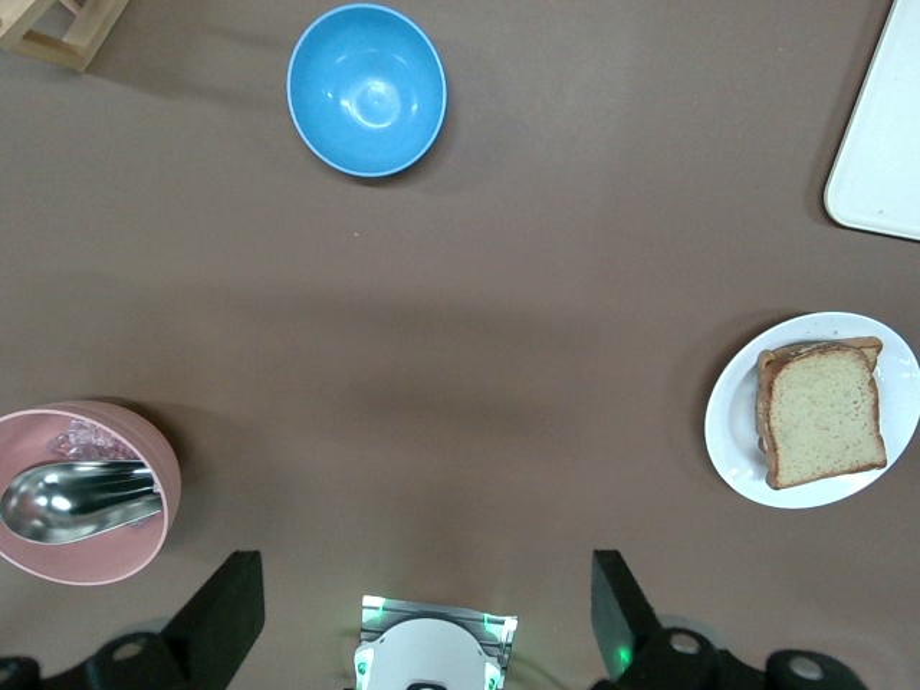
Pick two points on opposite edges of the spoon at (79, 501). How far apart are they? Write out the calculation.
True size ~ 8.3 cm
Endpoints: (74, 461), (85, 538)
Size in pixels = sqrt((85 - 74)**2 + (538 - 461)**2) = 78 px
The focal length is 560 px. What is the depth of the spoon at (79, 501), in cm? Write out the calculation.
Distance from the camera = focal length * true size / size in pixels = 560 * 8.3 / 78 = 59.6 cm
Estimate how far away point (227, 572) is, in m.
0.14
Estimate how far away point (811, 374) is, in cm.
53.7
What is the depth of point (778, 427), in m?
0.55
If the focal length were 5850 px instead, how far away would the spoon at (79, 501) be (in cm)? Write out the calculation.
Distance from the camera = focal length * true size / size in pixels = 5850 * 8.3 / 78 = 622.5 cm
